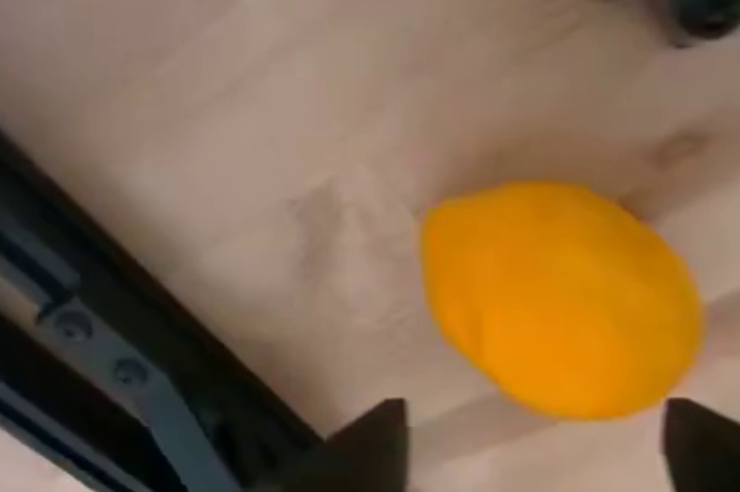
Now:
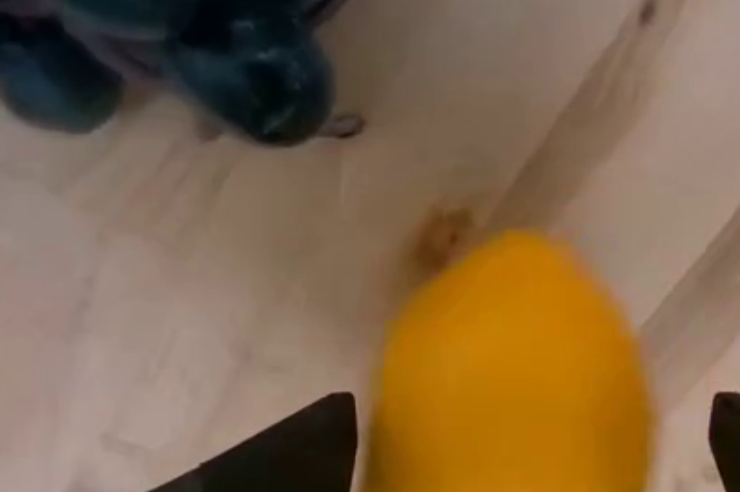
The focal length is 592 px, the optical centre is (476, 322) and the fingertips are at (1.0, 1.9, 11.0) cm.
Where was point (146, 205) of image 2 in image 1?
[526, 16]
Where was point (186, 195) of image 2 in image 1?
[548, 26]
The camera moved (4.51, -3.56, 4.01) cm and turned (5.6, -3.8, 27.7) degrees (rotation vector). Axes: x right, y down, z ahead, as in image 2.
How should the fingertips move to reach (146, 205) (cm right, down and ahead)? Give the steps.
In image 1: (526, 16)
Lens distortion: small
Corrected for the turn = (526, 16) rotated by (-5.6, 3.8, -27.7) degrees = (433, 86)
Parallax in x = 433 − 146 = 287 px
Pixels from centre = 433 − 476 = -43 px
Depth = (focal length × move right − pixels from centre × move ahead) / parallax = (592 × 4.51 − (-43) × 4.01) / 287 = (2669.92 − (-172.43)) / 287 = 2842.35 / 287 = 9.9 cm
Right of the camera = (x − centre x) × depth / focal length = (146 − 476) × 9.9 / 592 = -5.5 cm
Down from the camera = (y − centre y) × depth / focal length = (205 − 322) × 9.9 / 592 = -2.0 cm
From the fingertips = (right, down, depth) − fingertips = (-5.5, -2.0, 9.9) − (1.0, 1.9, 11.0) = (-6.5, -3.9, -1.1) cm
Would closing now pinch that exact spot? no
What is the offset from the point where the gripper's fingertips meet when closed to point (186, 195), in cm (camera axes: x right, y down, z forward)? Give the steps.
In image 1: (548, 26)
Lens distortion: small
Corrected for the turn = (548, 26) rotated by (-5.6, 3.8, -27.7) degrees = (456, 84)
Parallax in x = 456 − 186 = 270 px
Pixels from centre = 456 − 476 = -20 px
Depth = (focal length × move right − pixels from centre × move ahead) / parallax = (592 × 4.51 − (-20) × 4.01) / 270 = (2669.92 − (-80.2)) / 270 = 2750.12 / 270 = 10.2 cm
Right of the camera = (x − centre x) × depth / focal length = (186 − 476) × 10.2 / 592 = -5.0 cm
Down from the camera = (y − centre y) × depth / focal length = (195 − 322) × 10.2 / 592 = -2.2 cm
From the fingertips = (right, down, depth) − fingertips = (-5.0, -2.2, 10.2) − (1.0, 1.9, 11.0) = (-6.0, -4.1, -0.8) cm
Would closing now pinch that exact spot? no
